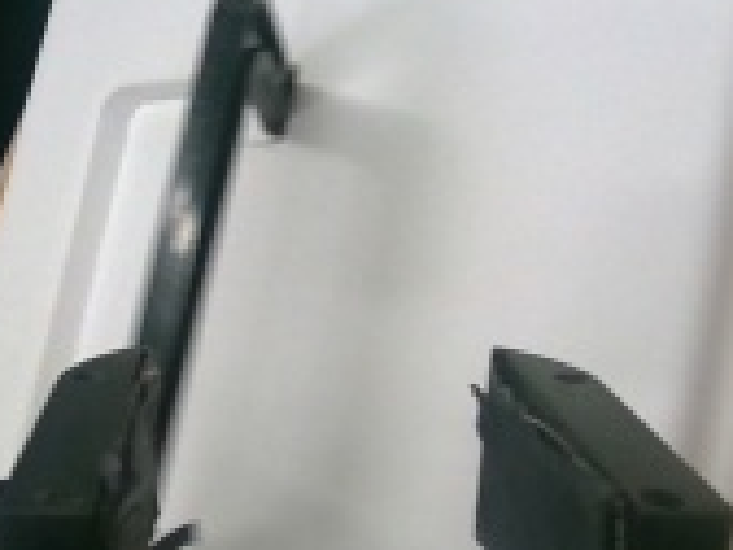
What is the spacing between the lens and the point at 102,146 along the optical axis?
0.850 ft

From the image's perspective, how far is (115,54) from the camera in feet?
0.865

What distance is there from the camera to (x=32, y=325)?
253 millimetres

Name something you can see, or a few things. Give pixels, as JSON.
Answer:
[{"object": "white lid", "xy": [534, 128]}, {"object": "handle", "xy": [198, 220]}]

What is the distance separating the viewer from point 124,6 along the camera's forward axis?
0.876 ft
